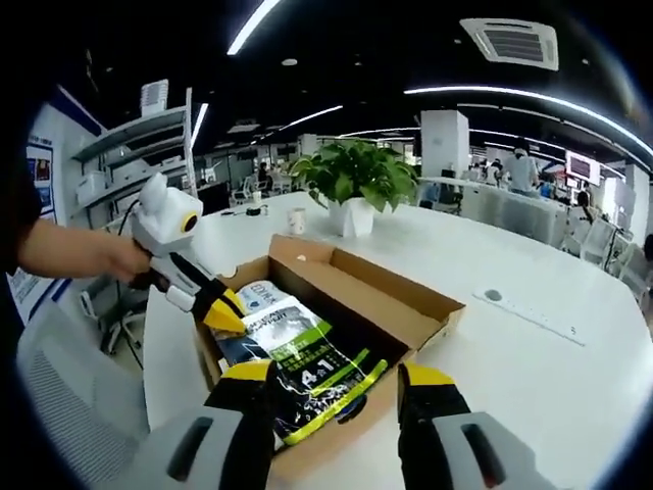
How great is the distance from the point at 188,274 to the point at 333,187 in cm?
47.3

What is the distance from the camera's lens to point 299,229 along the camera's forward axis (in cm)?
72.6

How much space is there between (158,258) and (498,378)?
1.414ft

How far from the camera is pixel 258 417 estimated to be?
0.203 ft

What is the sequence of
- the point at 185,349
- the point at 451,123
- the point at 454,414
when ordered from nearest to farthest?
1. the point at 454,414
2. the point at 185,349
3. the point at 451,123

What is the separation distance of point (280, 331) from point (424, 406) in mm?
191

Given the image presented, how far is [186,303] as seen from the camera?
0.596 feet

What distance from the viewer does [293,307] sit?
0.265 meters

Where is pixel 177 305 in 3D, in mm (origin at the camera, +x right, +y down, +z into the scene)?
(-167, 46, 179)

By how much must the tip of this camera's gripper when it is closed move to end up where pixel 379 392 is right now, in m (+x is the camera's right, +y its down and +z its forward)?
(0.021, 0.043, 0.011)

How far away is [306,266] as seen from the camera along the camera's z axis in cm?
39.2

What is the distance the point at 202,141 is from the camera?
15.499ft

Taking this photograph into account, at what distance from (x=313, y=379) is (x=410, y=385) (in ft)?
0.391

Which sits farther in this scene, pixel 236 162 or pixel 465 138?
pixel 236 162

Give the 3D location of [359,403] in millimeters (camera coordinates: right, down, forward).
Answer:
(17, 102, 130)

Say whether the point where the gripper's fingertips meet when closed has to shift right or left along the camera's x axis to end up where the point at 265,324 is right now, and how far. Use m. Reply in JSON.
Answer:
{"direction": "left", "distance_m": 0.092}

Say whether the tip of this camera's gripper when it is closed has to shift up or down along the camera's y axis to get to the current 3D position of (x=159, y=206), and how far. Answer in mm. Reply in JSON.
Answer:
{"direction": "up", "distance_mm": 112}

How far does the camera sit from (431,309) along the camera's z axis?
0.306 m

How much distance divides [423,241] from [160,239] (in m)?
0.639

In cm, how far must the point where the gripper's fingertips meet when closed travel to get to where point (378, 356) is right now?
7.7

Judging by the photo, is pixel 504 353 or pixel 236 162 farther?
pixel 236 162

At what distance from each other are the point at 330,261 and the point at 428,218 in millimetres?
585

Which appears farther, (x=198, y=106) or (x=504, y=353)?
(x=198, y=106)

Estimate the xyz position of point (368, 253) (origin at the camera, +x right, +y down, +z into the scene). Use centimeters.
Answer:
(8.6, -2.1, 55.6)

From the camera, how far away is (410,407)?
0.208 feet

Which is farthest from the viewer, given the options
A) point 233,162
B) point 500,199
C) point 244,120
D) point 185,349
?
point 233,162

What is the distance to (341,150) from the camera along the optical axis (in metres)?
0.496
